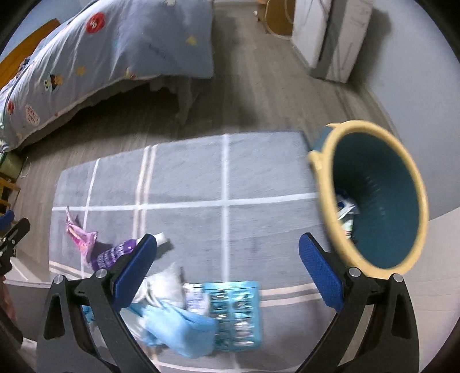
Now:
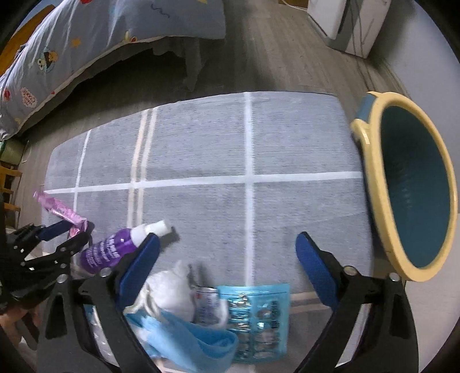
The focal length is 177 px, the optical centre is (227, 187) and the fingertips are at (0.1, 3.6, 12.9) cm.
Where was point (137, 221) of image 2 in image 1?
[140, 234]
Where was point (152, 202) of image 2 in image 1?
[153, 220]
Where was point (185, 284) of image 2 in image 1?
[177, 281]
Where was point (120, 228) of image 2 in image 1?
[126, 239]
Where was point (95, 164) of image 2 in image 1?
[104, 188]
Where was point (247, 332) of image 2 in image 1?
[227, 321]
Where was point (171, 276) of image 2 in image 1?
[167, 274]
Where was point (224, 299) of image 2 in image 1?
[207, 293]
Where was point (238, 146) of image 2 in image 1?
[217, 178]
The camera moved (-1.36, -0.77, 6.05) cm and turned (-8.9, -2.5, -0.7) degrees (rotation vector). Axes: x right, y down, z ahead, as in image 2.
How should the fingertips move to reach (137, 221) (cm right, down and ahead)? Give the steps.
Match in image 1: (140, 234)
Lens distortion: too large to triangulate
Depth ≈ 17.3 cm
Right of the camera ≈ -9.9 cm
Down from the camera ≈ 3.7 cm
From the fingertips = (right, down, depth) - fingertips = (-9.9, 3.7, 17.3) - (0.1, 3.6, 12.9) = (-10.0, 0.1, 4.4) cm
Between the fingers? no
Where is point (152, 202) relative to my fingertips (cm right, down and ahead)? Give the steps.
Match in image 1: (153, 220)
Lens distortion: too large to triangulate
Depth ≈ 17.5 cm
Right of the camera ≈ -7.9 cm
Down from the camera ≈ 1.6 cm
From the fingertips = (right, down, depth) - fingertips = (-7.9, 1.6, 17.5) - (0.1, 3.6, 12.9) = (-8.0, -2.0, 4.6) cm
Between the fingers? no
